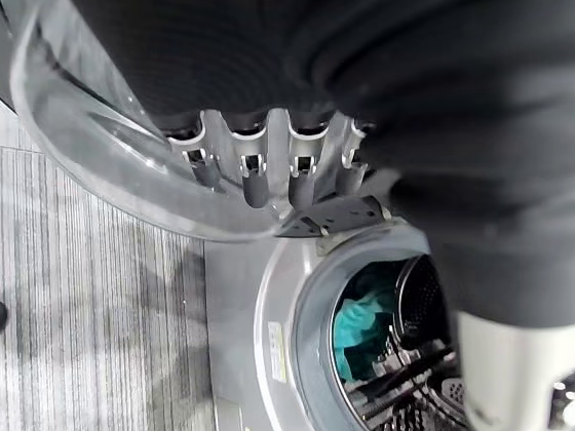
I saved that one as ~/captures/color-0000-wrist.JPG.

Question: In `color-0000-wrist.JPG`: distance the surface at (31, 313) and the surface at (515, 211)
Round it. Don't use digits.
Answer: Twenty-six inches.

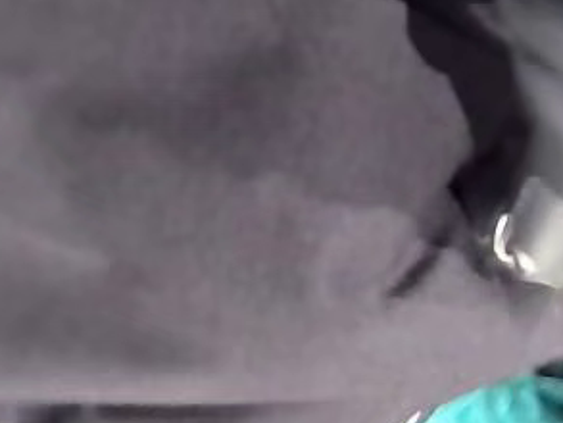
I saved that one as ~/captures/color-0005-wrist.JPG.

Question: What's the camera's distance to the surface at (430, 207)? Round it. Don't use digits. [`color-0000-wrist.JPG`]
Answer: Three inches.

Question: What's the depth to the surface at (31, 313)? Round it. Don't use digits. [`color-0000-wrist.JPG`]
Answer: Twenty inches.

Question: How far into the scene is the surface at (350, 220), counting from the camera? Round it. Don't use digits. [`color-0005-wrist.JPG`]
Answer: Four inches.

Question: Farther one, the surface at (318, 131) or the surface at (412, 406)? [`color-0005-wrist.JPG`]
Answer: The surface at (412, 406).

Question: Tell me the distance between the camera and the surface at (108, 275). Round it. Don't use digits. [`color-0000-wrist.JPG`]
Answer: Twenty-three inches.

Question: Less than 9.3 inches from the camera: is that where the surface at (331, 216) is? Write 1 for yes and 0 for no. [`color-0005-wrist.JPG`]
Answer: 1

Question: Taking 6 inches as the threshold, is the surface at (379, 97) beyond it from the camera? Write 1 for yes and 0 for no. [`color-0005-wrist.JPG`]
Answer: 0

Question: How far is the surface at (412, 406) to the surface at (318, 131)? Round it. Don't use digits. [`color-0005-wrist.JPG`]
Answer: Three inches.

